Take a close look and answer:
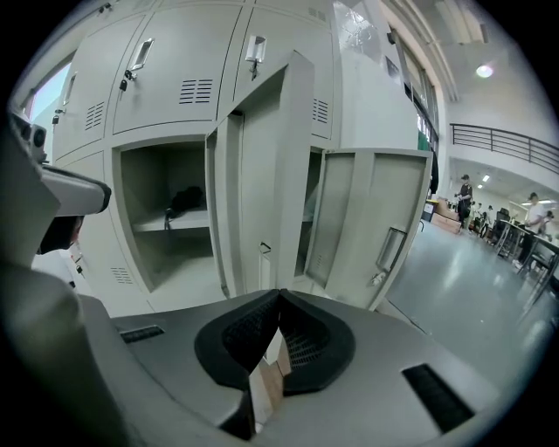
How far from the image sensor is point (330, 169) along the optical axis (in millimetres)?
326

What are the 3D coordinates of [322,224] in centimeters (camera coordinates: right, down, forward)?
(13.1, 0.6, 38.1)

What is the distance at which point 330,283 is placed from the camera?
36.3 centimetres

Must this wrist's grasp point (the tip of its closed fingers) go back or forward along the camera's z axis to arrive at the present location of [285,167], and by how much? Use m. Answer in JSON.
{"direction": "back", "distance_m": 0.022}

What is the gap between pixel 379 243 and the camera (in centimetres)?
24.4

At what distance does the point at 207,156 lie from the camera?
0.769ft

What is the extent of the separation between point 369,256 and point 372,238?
0.143ft

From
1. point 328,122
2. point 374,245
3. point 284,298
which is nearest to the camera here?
point 284,298

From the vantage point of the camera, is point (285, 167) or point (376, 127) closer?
point (285, 167)

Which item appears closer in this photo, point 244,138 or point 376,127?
point 244,138

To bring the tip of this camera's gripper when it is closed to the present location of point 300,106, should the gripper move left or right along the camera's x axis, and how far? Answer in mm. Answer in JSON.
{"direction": "right", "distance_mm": 22}

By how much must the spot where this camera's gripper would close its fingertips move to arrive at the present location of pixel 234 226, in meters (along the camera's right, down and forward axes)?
(-0.052, -0.048, 0.064)

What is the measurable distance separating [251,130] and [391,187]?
0.868 ft

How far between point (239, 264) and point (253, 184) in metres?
0.127

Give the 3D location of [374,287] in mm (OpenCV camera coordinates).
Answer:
(228, 155, 255)

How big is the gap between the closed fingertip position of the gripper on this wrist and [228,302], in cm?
4.1

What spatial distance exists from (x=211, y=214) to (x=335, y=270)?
0.353 meters

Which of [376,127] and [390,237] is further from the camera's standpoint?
[376,127]

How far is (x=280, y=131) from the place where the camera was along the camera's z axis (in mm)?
81

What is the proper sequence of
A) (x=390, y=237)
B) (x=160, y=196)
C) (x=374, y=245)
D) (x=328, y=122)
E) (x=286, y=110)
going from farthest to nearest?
(x=160, y=196) > (x=328, y=122) > (x=374, y=245) > (x=390, y=237) > (x=286, y=110)

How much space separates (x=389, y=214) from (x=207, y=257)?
24.60 inches

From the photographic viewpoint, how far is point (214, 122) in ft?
0.716

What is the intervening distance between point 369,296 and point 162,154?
93.0 centimetres

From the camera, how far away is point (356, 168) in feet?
0.829

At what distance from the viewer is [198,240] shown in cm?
62.8

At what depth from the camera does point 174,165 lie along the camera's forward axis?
50.7cm

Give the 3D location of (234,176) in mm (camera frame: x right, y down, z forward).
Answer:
(-55, -58, 155)
